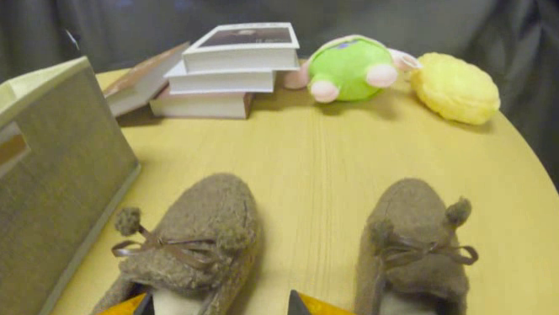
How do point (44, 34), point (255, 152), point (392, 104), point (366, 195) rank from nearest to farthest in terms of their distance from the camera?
point (366, 195) → point (255, 152) → point (392, 104) → point (44, 34)

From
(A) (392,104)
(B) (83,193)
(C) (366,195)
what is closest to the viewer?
(B) (83,193)

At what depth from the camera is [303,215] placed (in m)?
0.276

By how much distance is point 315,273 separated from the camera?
8.80 inches

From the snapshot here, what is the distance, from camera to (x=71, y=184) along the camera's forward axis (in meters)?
0.215

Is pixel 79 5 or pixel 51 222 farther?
pixel 79 5

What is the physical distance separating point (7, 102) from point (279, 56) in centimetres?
40.9

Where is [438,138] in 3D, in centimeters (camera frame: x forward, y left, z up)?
(37.7, -24.7, 4.1)

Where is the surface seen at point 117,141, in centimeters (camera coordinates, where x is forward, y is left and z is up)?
(28.7, 18.9, 2.7)

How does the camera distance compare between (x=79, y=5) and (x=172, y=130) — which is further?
(x=79, y=5)

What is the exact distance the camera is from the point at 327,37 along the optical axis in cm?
76.7

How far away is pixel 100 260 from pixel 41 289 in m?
0.077

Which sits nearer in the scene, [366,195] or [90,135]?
[90,135]

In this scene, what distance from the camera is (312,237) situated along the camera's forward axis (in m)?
0.255

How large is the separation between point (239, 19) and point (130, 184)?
71.5 centimetres

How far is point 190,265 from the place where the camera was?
15.0 cm

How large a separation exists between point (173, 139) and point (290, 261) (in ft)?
0.885

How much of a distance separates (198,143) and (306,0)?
645mm

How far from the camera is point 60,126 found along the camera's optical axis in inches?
7.64

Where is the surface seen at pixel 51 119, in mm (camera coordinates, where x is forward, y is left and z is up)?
(182, 196, 48)

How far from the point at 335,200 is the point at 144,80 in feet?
1.164

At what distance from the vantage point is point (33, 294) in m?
0.148

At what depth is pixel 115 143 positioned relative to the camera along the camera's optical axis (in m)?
0.285
